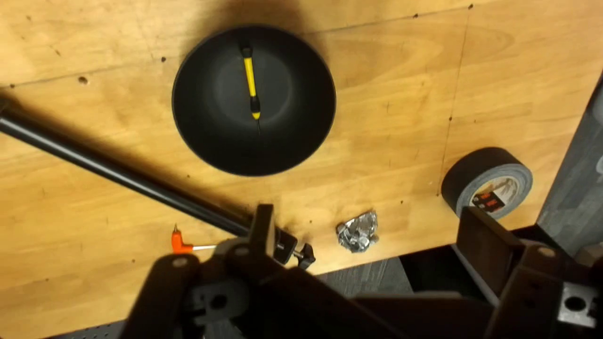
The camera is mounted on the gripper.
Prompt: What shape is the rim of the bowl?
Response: Round, like a circle.

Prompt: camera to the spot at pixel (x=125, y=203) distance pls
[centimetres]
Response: 48.3 centimetres.

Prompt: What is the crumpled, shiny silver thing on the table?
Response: It looks like a crumpled piece of foil.

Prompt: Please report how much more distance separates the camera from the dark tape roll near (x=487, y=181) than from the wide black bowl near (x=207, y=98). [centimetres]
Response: 12.8 centimetres.

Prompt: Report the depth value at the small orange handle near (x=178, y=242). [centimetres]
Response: 53.4 centimetres.

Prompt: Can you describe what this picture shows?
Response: A wooden tabletop seen from above holds a black bowl with a yellow and black tool in it, a roll of dark tape, a crumpled silver piece, an orange-handled tool and a long black pole, with dark gripper parts at the bottom edge.

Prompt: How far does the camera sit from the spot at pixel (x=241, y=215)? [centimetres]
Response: 53.8 centimetres.

